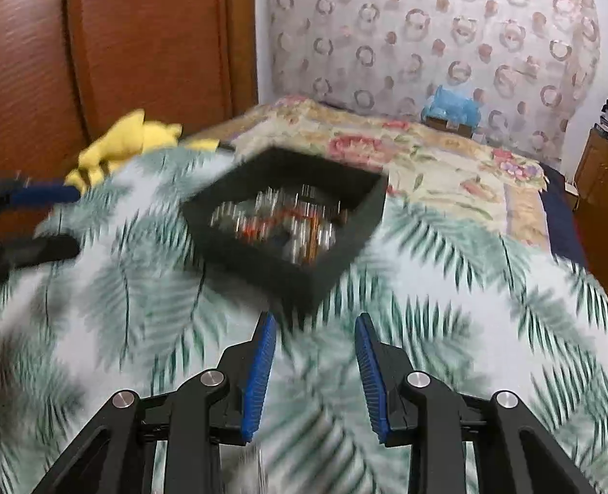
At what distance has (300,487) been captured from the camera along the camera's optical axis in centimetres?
12.6

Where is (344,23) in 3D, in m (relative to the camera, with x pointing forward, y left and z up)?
(1.600, -0.260, 1.519)

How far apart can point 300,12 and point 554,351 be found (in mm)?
2325

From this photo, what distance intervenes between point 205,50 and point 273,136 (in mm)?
524

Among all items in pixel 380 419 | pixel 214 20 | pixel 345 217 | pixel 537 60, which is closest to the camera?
pixel 380 419

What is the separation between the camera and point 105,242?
0.28 metres

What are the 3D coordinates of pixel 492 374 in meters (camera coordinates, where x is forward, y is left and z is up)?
(0.164, -0.131, -0.089)

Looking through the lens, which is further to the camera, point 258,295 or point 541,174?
point 541,174

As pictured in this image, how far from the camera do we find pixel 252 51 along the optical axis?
1915 mm

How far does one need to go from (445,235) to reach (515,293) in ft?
0.30

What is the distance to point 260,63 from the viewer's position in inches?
80.23

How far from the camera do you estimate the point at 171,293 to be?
0.23 m

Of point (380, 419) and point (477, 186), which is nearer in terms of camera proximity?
point (380, 419)

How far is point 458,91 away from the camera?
5.133ft

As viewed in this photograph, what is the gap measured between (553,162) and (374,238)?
2021 mm

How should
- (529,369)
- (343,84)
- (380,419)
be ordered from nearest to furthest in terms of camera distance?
1. (380,419)
2. (529,369)
3. (343,84)

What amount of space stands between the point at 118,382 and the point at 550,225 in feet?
3.64

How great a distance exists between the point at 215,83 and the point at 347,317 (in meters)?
1.33

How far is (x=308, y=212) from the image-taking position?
0.24 metres

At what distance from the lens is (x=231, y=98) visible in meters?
1.32

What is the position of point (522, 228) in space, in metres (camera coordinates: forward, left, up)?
(0.722, -0.652, 0.056)

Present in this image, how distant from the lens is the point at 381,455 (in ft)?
0.45

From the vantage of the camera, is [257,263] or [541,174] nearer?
[257,263]
